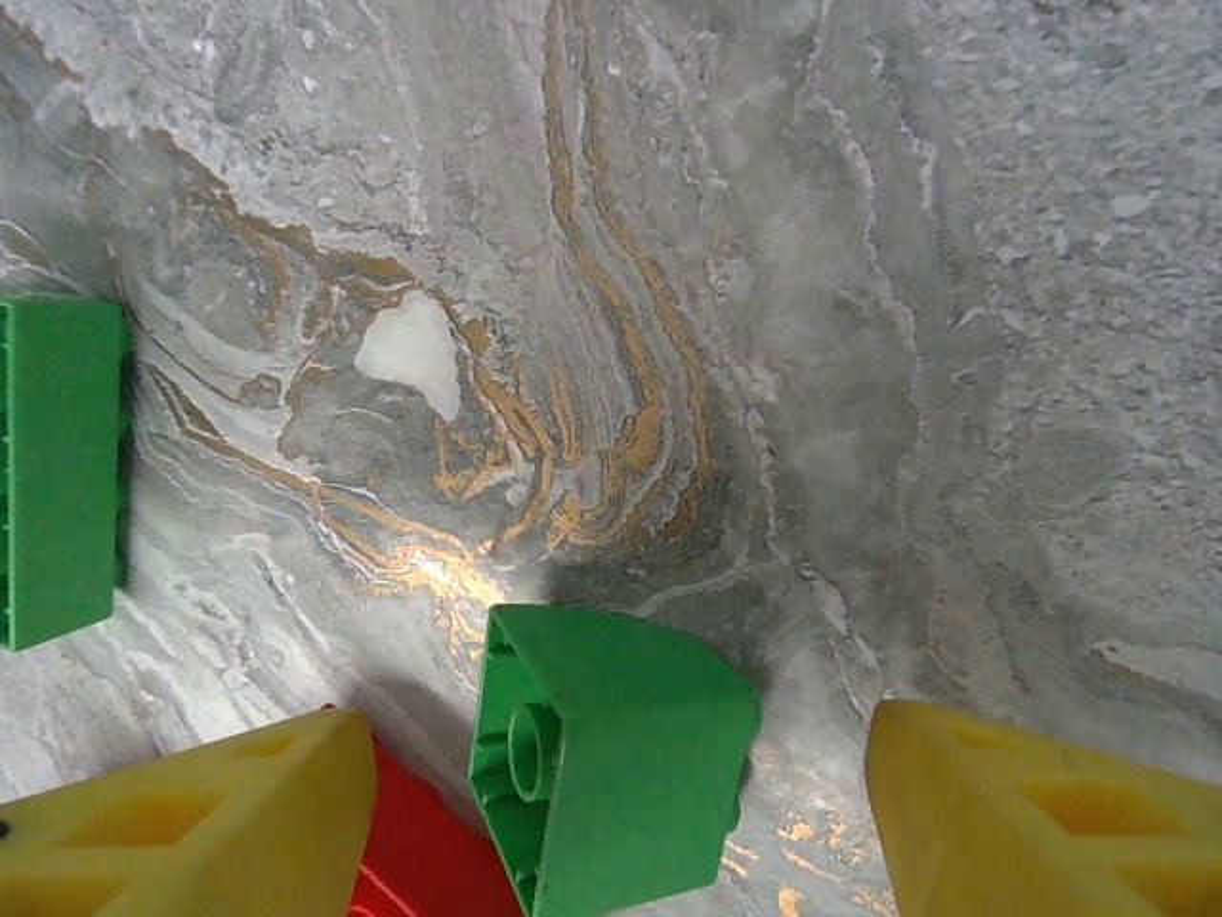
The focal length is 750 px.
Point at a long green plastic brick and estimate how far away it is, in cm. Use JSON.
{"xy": [58, 469], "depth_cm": 13.4}
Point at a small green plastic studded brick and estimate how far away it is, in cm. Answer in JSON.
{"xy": [611, 755], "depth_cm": 9.3}
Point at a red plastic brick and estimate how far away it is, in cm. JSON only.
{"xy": [411, 862], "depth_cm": 11.8}
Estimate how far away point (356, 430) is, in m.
0.13
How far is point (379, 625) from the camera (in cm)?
13.5
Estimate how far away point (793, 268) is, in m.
0.10
